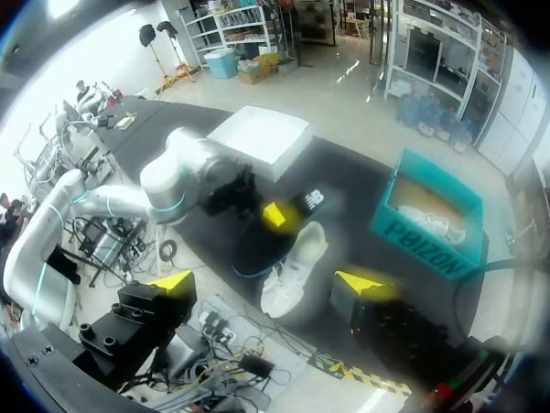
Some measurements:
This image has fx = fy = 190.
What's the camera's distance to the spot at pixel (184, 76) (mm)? 3832 millimetres
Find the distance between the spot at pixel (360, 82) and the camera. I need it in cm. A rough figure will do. 249 centimetres
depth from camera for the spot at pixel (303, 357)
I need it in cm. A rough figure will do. 93 centimetres
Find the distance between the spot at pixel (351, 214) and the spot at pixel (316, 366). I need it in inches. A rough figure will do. 41 inches
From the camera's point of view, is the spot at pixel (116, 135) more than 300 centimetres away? no
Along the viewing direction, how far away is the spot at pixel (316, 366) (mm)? 901 millimetres
